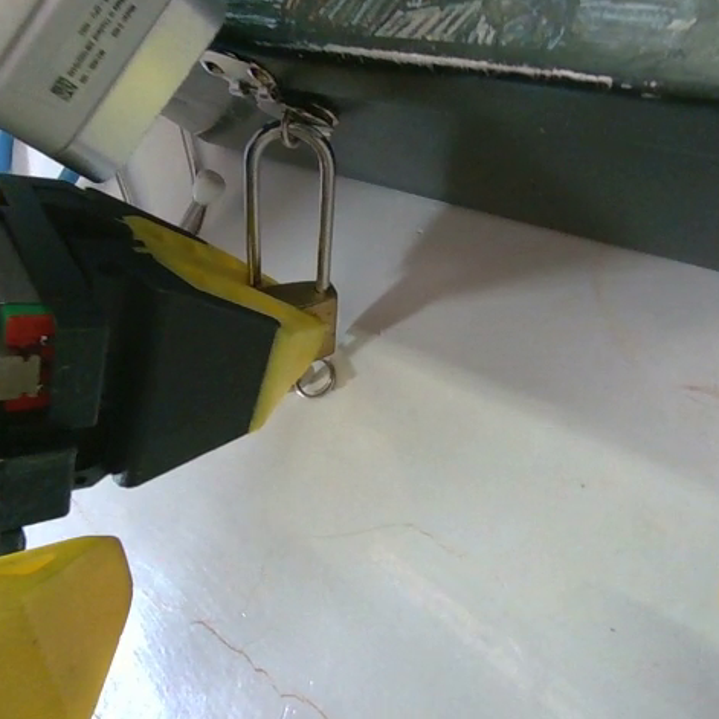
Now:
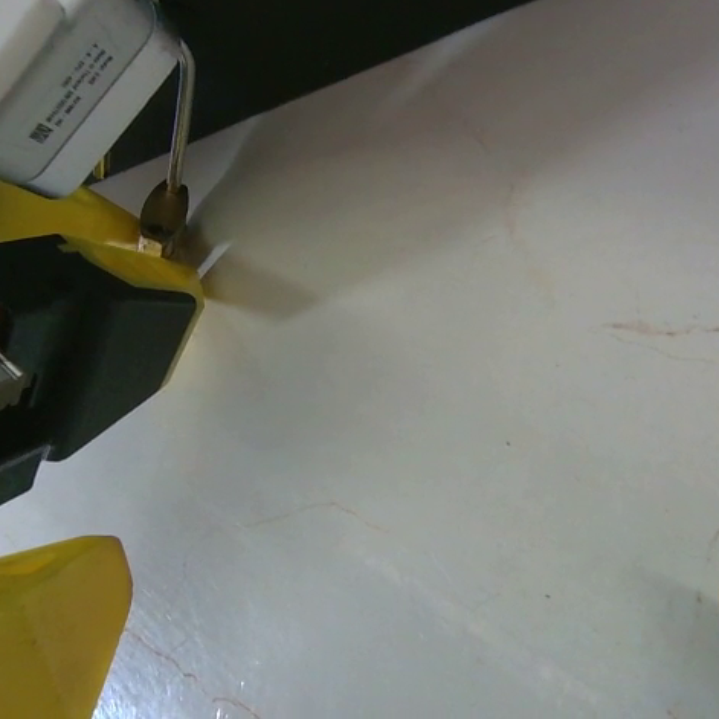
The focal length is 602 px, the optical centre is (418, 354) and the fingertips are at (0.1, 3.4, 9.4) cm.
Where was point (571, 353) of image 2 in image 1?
[648, 408]
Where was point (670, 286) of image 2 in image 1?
out of view
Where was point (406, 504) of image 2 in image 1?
[481, 532]
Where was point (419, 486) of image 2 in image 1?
[494, 516]
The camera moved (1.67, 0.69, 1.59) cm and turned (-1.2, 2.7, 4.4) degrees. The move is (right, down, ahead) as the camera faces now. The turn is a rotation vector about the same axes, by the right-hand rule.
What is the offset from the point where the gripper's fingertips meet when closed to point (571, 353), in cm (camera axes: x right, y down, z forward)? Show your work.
In image 1: (648, 408)
Lens distortion: small
With the camera's turn undone = (648, 408) rotated by (1.2, -2.7, -4.4) degrees = (619, 378)
Parallax in x = 619 - 571 = 48 px
Pixels from centre = 619 - 418 = 201 px
Depth = (focal length * move right - pixels from centre * move ahead) / parallax = (602 * 1.67 - 201 * 1.59) / 48 = (1005.34 - 319.59) / 48 = 685.75 / 48 = 14.3 cm
Right of the camera = (x - centre x) * depth / focal length = (571 - 418) * 14.3 / 602 = 3.6 cm
Down from the camera = (y - centre y) * depth / focal length = (353 - 354) * 14.3 / 602 = 0.0 cm
Offset = (right, down, depth) - fingertips = (3.6, 0.0, 14.3) - (0.1, 3.4, 9.4) = (3.5, -3.4, 4.9) cm
Between the fingers? no
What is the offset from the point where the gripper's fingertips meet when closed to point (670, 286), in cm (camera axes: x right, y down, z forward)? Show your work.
In image 1: out of view, so can't triangulate
Depth by eye: about 13.3 cm
Right of the camera = (x - centre x) * depth / focal length = (670 - 418) * 13.3 / 602 = 5.6 cm
Down from the camera = (y - centre y) * depth / focal length = (286 - 354) * 13.3 / 602 = -1.5 cm
Offset = (right, down, depth) - fingertips = (5.6, -1.5, 13.3) - (0.1, 3.4, 9.4) = (5.5, -4.9, 3.9) cm
Between the fingers? no
